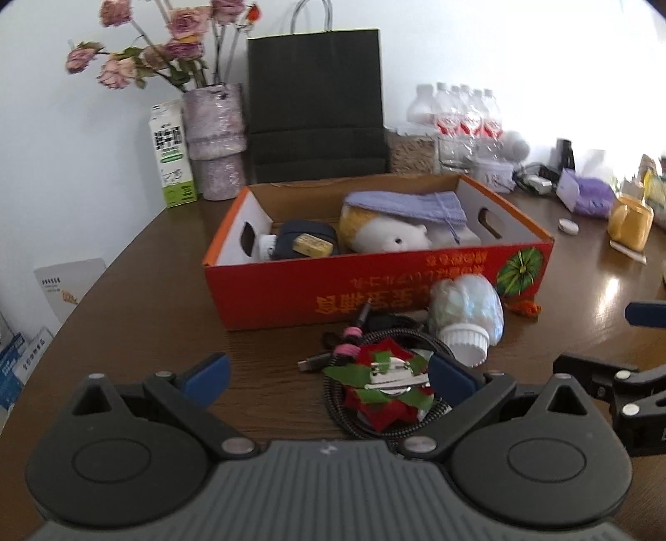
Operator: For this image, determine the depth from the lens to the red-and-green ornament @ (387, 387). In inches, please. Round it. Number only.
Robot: 7
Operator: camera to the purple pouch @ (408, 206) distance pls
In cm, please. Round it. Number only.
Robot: 37
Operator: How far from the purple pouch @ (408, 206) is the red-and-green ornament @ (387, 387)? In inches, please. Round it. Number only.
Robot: 10
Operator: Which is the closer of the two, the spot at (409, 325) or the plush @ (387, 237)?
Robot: spot at (409, 325)
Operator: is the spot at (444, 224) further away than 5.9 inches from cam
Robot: Yes
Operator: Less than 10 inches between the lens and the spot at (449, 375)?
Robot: Yes
